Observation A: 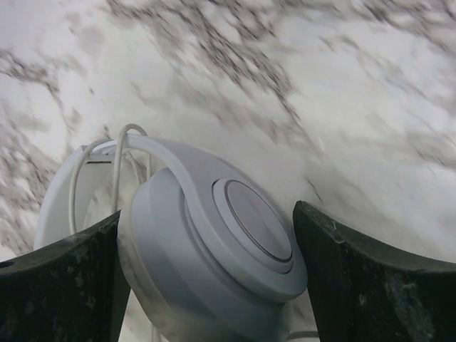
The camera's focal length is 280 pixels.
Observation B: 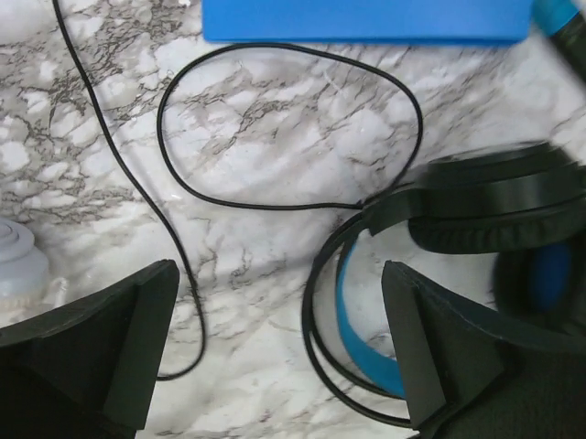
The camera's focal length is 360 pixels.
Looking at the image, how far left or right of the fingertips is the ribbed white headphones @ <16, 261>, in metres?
Left: 0.180 m
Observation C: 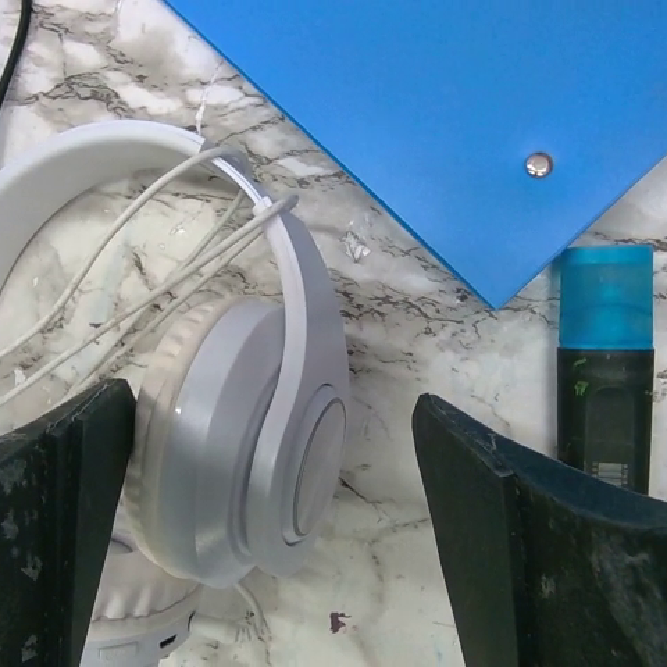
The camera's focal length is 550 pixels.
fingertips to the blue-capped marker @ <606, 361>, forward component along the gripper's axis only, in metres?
0.020 m
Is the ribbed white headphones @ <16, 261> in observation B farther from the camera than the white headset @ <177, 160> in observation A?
Yes
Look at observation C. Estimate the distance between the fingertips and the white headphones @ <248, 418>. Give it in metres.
0.013 m
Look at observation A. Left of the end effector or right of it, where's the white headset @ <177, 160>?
Left
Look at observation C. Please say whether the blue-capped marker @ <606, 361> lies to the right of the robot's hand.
Yes
